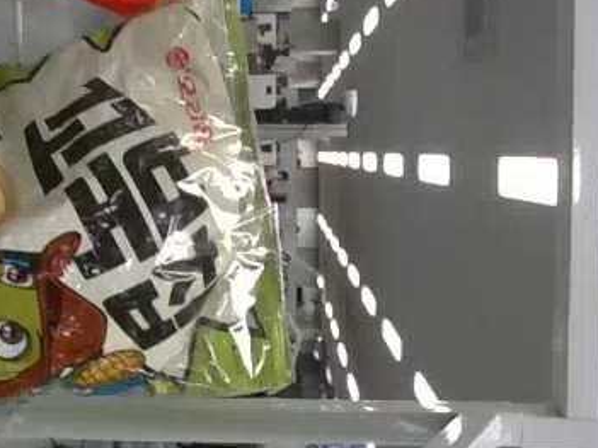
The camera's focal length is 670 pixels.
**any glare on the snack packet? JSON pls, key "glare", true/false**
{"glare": true}

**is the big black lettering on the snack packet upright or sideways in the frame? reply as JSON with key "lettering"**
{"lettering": "sideways"}

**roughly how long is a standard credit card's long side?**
about 8.6 cm

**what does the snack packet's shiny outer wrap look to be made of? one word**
plastic

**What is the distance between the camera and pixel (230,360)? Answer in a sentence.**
It's roughly 266mm from the lens.

